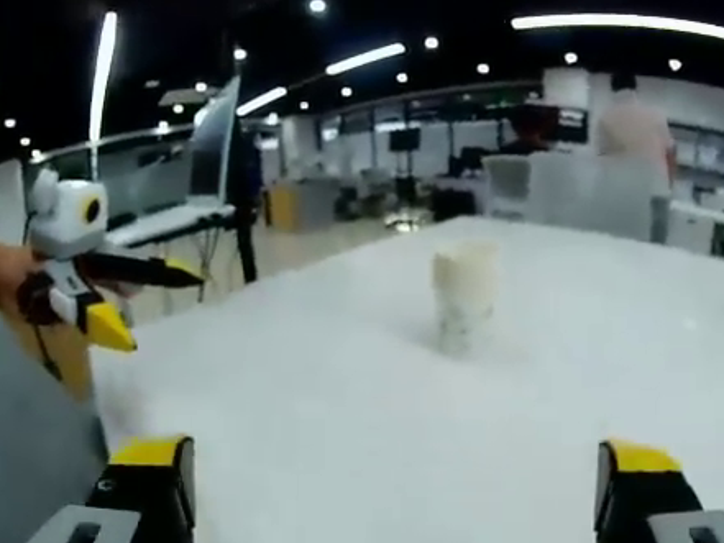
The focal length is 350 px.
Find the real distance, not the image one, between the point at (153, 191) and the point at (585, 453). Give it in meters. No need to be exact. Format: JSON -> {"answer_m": 6.6}
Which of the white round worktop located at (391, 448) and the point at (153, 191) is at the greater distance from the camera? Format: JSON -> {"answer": "point at (153, 191)"}
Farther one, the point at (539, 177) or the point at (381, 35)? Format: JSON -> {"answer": "point at (381, 35)"}
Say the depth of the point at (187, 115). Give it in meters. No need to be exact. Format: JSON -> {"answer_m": 5.4}
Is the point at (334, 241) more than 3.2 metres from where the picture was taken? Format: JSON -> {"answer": true}
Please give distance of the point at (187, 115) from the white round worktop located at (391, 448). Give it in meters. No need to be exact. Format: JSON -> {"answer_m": 6.8}
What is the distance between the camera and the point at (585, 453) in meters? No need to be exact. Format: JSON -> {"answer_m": 0.2}
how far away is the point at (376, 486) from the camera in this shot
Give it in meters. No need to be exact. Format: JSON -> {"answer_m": 0.2}
